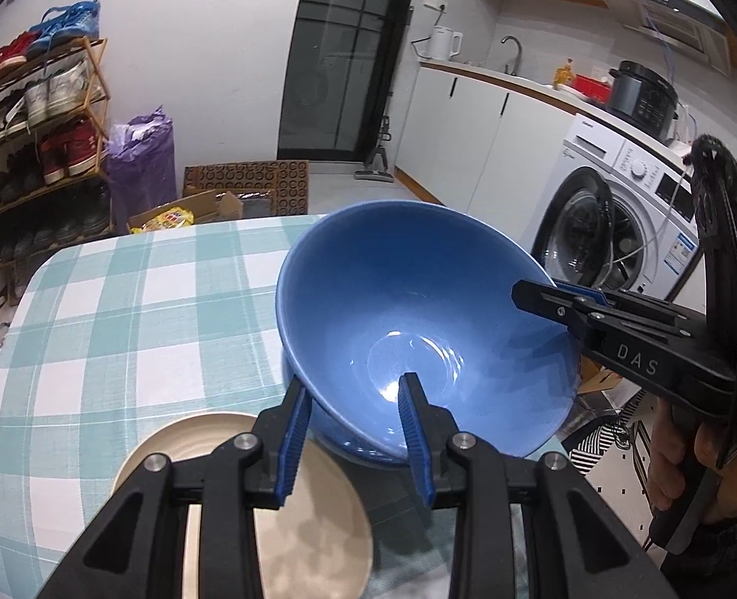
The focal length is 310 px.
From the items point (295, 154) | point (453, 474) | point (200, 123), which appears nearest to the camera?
point (453, 474)

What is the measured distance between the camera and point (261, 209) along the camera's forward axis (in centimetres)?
106.6

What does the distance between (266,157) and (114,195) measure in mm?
613

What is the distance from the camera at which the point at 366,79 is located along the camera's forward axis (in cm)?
156.4

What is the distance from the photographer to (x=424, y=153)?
1741 millimetres

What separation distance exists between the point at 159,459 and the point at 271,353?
266mm

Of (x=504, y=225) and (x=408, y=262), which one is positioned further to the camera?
(x=504, y=225)

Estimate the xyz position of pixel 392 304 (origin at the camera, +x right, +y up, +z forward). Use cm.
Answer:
(1.6, -0.3, 21.5)

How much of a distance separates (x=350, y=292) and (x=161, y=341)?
249mm

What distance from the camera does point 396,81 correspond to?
1.604 meters

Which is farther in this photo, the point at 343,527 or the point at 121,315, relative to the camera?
the point at 121,315

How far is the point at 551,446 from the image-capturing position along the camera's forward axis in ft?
0.966

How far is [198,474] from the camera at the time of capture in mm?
63

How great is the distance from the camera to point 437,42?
4.479 feet

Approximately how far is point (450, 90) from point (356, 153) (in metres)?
0.767

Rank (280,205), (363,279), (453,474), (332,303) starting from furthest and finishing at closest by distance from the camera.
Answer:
(280,205) > (363,279) > (332,303) > (453,474)

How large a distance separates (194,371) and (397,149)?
205.8 cm

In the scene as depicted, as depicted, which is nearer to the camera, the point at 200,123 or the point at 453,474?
the point at 453,474

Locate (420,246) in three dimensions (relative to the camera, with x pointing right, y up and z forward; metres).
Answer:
(0.036, 0.037, 0.213)

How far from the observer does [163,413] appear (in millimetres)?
236

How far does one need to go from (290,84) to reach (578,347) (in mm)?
1872

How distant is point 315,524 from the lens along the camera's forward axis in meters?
0.186

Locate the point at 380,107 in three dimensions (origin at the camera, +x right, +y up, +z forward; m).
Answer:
(0.085, 1.215, 1.697)
